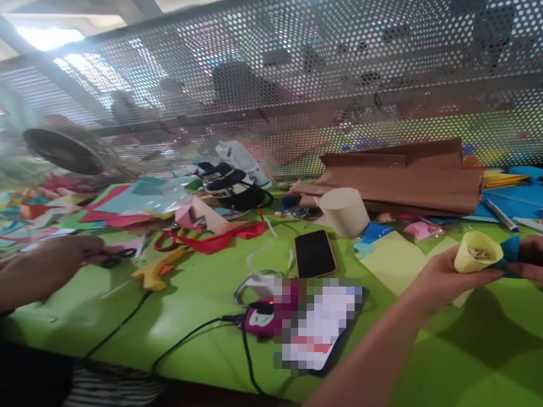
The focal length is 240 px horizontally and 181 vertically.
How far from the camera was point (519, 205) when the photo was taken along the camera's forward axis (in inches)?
13.84

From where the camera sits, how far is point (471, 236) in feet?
0.715

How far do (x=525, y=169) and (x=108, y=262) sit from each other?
42.66 inches

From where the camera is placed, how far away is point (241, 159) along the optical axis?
0.792 meters

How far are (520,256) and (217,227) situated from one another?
2.112ft

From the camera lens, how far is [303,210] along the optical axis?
2.102 feet

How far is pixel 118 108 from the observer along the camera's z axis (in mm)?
4874

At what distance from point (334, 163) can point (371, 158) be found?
111 mm

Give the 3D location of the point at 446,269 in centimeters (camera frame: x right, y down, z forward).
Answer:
(20.0, 10.8, 23.8)

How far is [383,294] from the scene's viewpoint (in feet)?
1.136

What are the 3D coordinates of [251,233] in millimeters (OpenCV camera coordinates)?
(-44, 98, 661)

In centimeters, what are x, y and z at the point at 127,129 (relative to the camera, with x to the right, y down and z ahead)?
(-38.8, -29.1, 97.6)

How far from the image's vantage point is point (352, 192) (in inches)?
17.81

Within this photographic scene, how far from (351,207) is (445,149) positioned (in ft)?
1.059

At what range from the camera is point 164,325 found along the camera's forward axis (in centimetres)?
50.9

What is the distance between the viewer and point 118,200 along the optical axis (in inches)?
42.66

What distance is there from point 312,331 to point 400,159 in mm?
521
